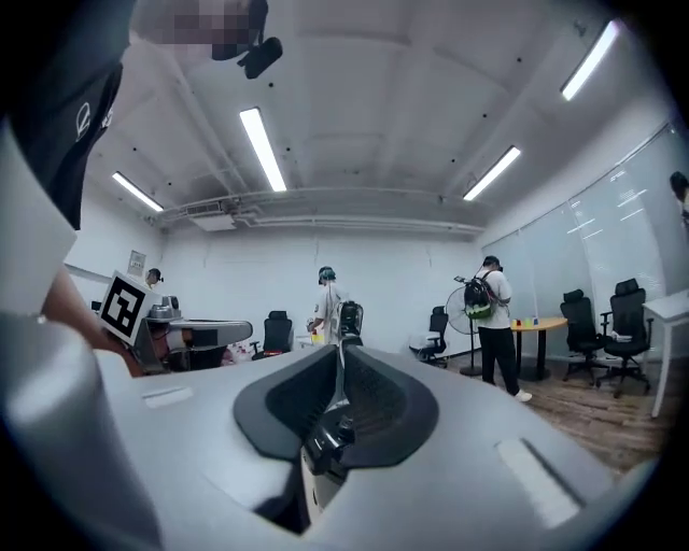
How far is the surface at (425, 188) from me, looking through this camera in meters? Number only.
3.46

Let me check the distance from the surface at (377, 214) to the surface at (369, 197). [meters] Number only.
0.43

Any idea how far the surface at (250, 174) is from the surface at (425, 188) in meters? Number only.
3.94

